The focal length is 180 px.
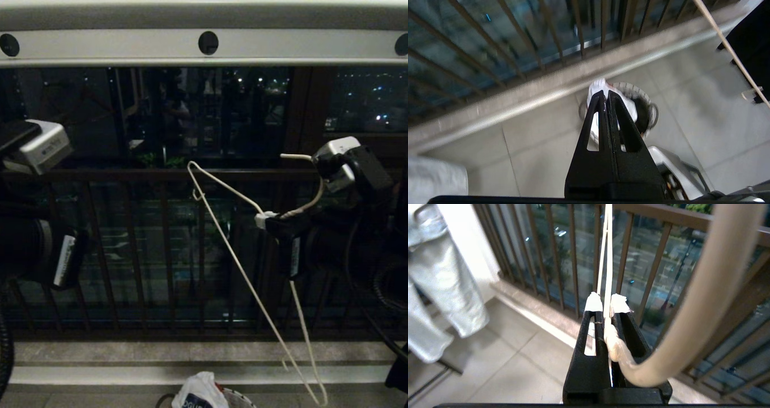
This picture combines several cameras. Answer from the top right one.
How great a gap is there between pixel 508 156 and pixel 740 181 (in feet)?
5.142

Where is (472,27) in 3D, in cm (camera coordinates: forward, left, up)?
(66.9, 42.9, 27.8)

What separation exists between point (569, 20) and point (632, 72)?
62.7cm

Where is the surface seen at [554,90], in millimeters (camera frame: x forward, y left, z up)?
(1176, 224, 79)

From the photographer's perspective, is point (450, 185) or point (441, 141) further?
point (441, 141)

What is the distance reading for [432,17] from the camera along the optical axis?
0.605 m

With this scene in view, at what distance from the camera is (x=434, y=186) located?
2.302ft

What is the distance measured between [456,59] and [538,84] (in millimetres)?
431

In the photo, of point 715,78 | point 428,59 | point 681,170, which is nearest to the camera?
point 428,59

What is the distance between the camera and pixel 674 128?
1256 mm

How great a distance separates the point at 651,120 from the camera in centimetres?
96.6

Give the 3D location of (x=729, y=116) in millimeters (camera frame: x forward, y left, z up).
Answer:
(1277, -973, -93)

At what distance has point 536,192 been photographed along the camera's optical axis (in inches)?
47.37

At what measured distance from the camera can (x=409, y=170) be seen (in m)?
0.628

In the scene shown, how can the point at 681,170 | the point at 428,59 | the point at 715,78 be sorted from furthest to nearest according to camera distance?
1. the point at 715,78
2. the point at 681,170
3. the point at 428,59

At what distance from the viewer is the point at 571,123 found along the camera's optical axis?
1.315 metres

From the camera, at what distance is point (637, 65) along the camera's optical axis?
1300 mm

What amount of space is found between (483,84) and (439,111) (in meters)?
0.305

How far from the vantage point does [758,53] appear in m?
0.720

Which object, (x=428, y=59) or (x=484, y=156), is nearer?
(x=428, y=59)

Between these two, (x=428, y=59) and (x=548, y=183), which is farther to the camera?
(x=548, y=183)

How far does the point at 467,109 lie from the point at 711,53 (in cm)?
169.0

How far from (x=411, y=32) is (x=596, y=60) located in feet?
2.717
